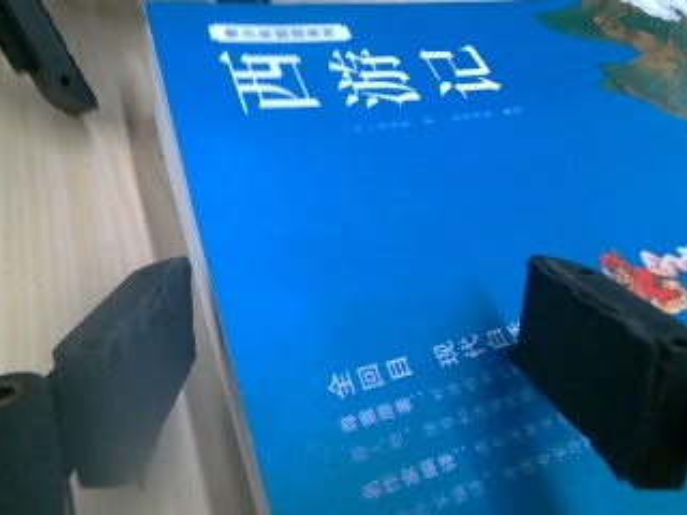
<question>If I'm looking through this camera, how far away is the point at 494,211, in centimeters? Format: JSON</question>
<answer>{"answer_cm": 12.0}</answer>
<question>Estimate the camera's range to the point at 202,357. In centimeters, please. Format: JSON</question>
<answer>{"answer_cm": 11.3}</answer>
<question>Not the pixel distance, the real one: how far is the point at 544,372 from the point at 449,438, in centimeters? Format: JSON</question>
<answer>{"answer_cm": 2.1}</answer>
